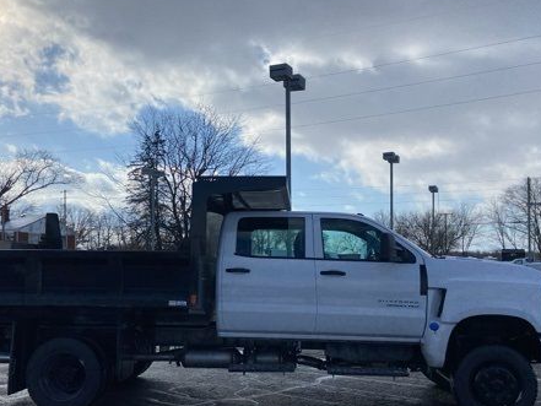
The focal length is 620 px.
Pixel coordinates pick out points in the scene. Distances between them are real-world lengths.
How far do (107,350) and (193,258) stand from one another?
1635 millimetres

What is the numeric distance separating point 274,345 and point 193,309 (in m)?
1.03

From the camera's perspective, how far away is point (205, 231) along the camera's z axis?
7026mm

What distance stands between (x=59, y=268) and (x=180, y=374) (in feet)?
11.3

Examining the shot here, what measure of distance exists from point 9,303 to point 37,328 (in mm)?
518

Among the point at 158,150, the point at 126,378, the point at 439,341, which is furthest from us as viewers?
the point at 158,150

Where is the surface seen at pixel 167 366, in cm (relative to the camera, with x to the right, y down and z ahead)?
(-176, 278, 1050)

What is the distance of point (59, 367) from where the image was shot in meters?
7.17

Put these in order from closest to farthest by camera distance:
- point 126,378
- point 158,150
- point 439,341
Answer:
point 439,341
point 126,378
point 158,150

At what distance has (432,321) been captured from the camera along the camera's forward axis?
683cm

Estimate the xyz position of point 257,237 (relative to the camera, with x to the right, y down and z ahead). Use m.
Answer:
(-0.16, 0.40, 7.24)

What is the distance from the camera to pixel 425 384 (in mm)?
9062

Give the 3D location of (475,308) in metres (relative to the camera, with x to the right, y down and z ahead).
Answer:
(2.21, 1.14, 6.76)

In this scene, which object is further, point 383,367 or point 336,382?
point 336,382

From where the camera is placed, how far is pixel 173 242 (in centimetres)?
2952

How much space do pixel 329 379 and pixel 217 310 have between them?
10.1 ft

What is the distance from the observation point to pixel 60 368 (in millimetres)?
7181

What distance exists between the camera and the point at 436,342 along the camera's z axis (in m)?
6.79

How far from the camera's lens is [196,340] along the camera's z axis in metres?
7.31

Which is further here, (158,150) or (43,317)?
(158,150)

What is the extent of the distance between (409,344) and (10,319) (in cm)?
458

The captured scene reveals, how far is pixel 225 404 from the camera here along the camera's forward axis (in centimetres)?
762

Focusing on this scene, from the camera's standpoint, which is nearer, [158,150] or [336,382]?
[336,382]
